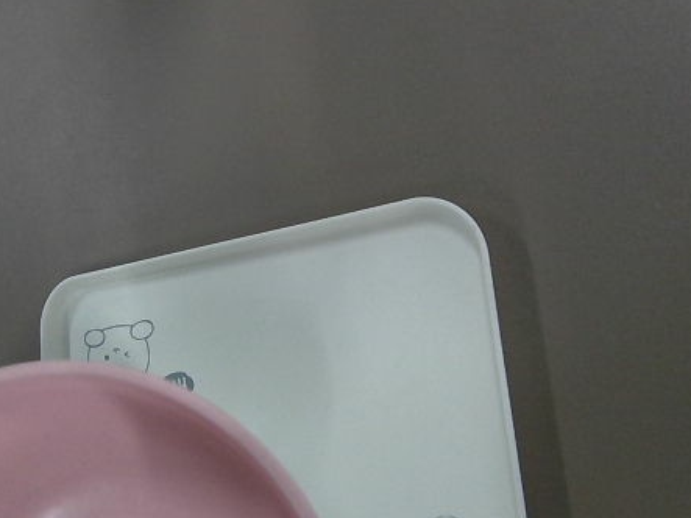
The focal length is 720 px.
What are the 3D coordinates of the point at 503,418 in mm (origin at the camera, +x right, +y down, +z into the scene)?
(75, 76, 348)

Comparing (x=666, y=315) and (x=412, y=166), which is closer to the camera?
(x=666, y=315)

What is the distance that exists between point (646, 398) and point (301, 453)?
0.17m

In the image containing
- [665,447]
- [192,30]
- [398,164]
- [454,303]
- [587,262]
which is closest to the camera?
[665,447]

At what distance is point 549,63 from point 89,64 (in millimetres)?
315

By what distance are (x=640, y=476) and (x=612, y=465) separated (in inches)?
0.46

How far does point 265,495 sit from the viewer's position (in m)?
0.19

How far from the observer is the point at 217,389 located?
42.1 cm

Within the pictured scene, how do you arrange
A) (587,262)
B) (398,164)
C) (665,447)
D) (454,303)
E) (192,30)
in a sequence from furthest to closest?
(192,30) → (398,164) → (454,303) → (587,262) → (665,447)

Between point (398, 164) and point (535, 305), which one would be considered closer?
point (535, 305)

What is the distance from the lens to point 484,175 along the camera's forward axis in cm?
36.9

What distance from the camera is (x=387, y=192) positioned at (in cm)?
39.1

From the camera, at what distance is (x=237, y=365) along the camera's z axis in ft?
1.37

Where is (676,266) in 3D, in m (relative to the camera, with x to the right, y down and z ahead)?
(0.144, 0.003, 0.327)

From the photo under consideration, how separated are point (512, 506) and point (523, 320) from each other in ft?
0.29

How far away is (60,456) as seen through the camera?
0.19 m

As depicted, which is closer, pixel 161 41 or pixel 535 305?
pixel 535 305

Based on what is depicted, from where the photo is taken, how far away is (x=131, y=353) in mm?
453

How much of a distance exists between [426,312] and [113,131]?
0.842ft

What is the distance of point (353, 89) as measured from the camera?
0.41 meters

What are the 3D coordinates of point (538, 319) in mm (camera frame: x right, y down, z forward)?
(91, 29, 349)

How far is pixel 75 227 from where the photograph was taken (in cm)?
49.0

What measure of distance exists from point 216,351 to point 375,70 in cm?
18.6
